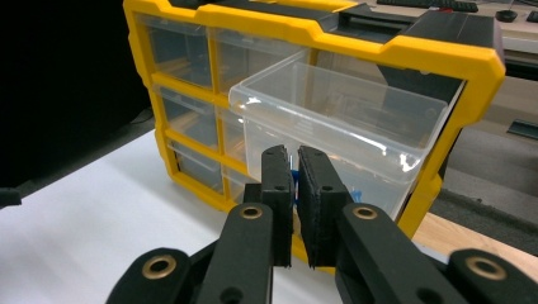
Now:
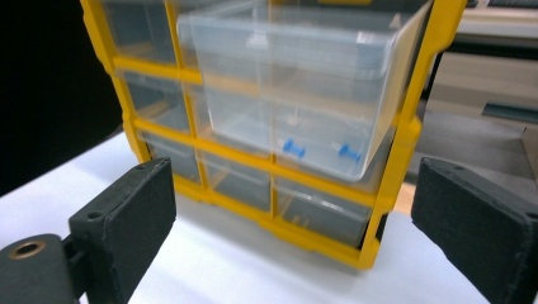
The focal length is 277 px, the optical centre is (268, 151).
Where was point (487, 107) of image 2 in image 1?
[513, 125]
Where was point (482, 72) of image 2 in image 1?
[513, 90]
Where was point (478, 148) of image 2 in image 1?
[499, 164]
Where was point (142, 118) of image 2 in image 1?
[173, 129]
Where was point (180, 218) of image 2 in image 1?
[202, 225]
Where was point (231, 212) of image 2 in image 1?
hidden
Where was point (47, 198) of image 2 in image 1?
[81, 193]
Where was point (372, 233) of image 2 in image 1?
hidden
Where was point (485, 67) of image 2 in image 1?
[516, 85]
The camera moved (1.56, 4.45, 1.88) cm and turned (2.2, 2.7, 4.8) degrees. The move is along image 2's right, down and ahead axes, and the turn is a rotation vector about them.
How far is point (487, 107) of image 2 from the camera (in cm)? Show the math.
In image 1: (513, 125)
Lens distortion: small
With the camera's turn undone = (513, 125) rotated by (-2.2, -2.7, -4.8) degrees = (487, 118)
Parallax in y = 118 - 107 = 11 px
Pixels from centre = 118 - 151 = -33 px
Depth = (focal length * move down - pixels from centre * move ahead) / parallax = (277 * 4.45 - (-33) * 1.88) / 11 = (1232.65 - (-62.04)) / 11 = 1294.69 / 11 = 117.7 cm
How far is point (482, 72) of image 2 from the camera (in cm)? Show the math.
In image 1: (513, 90)
Lens distortion: small
With the camera's turn undone = (513, 90) rotated by (-2.2, -2.7, -4.8) degrees = (484, 84)
Parallax in y = 84 - 72 = 12 px
Pixels from centre = 84 - 151 = -67 px
Depth = (focal length * move down - pixels from centre * move ahead) / parallax = (277 * 4.45 - (-67) * 1.88) / 12 = (1232.65 - (-125.96)) / 12 = 1358.61 / 12 = 113.2 cm
